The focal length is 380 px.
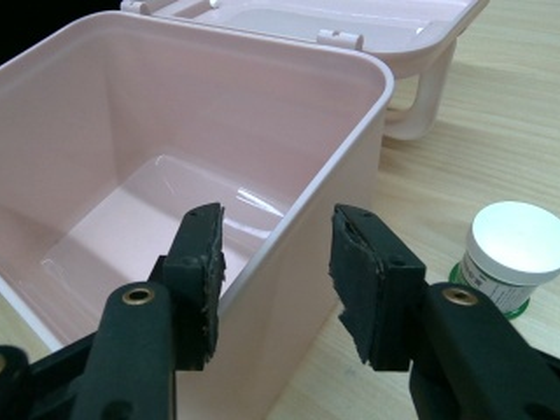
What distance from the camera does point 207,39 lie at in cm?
20.4

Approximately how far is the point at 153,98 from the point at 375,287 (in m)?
0.25

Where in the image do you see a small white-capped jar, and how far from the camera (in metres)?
[517,251], 0.180 metres

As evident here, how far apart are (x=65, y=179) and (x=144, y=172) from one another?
0.216ft

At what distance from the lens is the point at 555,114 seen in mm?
307

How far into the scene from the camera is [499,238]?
0.606ft

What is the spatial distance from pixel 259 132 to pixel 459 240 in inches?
5.59

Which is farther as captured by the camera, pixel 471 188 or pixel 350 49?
pixel 471 188

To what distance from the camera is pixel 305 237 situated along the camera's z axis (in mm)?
119

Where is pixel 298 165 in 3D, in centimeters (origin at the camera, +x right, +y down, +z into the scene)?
(1.1, -2.8, 24.0)

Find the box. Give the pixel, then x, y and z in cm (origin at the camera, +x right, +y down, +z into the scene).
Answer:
(137, 112), at (-11.3, -7.7, 29.2)

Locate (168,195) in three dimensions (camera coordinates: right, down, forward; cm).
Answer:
(-9.0, -1.2, 29.9)

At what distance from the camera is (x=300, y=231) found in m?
0.11

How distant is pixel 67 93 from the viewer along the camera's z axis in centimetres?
24.7

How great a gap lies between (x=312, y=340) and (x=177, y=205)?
0.14 meters

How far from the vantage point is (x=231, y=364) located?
108 millimetres

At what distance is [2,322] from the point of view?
0.25 meters

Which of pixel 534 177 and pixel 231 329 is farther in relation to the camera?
pixel 534 177

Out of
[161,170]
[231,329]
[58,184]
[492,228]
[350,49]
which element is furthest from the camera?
[161,170]
